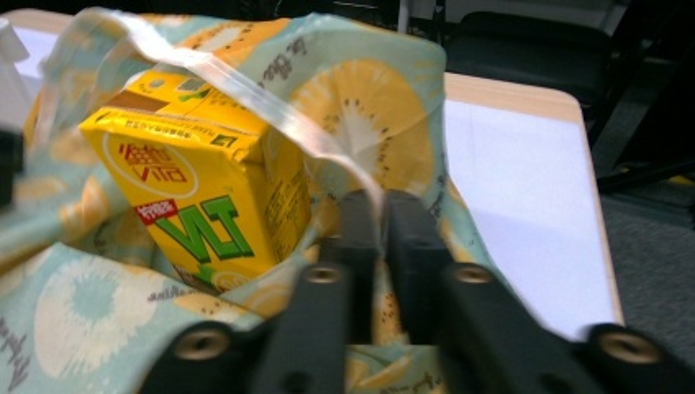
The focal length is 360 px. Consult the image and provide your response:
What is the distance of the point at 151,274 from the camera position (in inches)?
4.76

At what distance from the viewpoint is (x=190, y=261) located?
0.16 m

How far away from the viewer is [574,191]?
24.7cm

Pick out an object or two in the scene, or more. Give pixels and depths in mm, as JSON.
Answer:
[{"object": "yellow carton", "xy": [197, 197], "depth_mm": 127}, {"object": "bag", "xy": [369, 105], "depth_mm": 103}]

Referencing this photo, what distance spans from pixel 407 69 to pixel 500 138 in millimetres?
213

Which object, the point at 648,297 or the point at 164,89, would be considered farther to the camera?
the point at 648,297

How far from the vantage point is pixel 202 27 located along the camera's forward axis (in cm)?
12.7

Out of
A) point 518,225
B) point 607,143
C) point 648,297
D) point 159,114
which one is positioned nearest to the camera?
point 159,114

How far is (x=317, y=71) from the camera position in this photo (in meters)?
0.11

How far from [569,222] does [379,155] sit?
0.584 ft

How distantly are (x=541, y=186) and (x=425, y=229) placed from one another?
206mm

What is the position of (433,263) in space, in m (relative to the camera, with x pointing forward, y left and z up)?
(0.075, -0.018, -0.014)

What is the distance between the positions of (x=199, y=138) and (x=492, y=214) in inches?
7.40

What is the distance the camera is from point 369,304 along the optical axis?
77 mm

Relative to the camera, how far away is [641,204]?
108.7cm

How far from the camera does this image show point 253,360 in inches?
2.47

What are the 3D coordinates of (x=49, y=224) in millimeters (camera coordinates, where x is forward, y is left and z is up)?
(146, 123, -11)

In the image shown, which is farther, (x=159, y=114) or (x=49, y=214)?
(x=49, y=214)
